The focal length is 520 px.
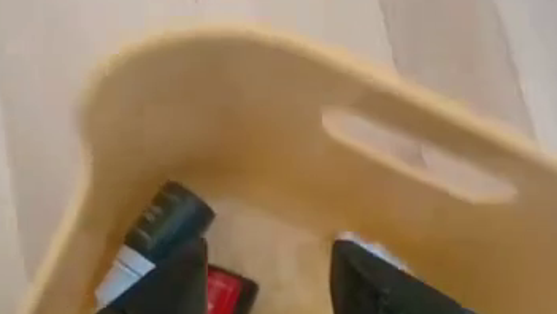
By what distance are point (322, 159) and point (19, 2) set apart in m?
0.121

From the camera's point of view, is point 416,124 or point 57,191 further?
point 57,191

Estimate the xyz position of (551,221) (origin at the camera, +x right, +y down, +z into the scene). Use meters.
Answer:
(0.064, 0.016, 0.129)

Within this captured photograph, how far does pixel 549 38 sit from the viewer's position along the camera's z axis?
22.7cm

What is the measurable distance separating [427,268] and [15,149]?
139 mm

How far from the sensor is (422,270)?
16.9 cm

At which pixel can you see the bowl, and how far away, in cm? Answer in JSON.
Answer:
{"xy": [475, 251], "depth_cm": 15.0}

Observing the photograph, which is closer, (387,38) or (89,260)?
(89,260)

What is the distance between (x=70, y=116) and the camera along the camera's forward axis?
0.169 m

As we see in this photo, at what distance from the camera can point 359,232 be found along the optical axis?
169 millimetres

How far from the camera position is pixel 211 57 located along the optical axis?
0.358 feet

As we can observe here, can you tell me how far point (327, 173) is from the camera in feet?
0.478

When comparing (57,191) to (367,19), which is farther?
(367,19)

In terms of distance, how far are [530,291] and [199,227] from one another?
0.095 m

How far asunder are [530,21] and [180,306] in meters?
0.208

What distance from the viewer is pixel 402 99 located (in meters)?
0.114

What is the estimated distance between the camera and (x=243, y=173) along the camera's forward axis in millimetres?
159

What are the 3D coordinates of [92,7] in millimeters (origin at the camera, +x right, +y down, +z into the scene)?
(-66, -53, 180)
